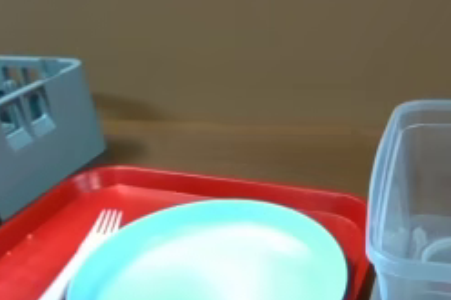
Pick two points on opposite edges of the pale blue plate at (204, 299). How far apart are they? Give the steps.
True size ~ 18.0 cm
Edge pixels: (68, 295), (342, 295)
Size in the image = 342 - 68 = 274 px
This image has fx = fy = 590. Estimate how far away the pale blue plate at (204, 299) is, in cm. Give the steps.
Depth = focal length * true size / size in the image = 590 * 18.0 / 274 = 38.8 cm
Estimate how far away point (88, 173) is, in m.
0.562
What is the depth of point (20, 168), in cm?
55.0
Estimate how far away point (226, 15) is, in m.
0.619
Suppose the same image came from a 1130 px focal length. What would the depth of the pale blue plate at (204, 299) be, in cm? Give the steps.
Depth = focal length * true size / size in the image = 1130 * 18.0 / 274 = 74.2 cm
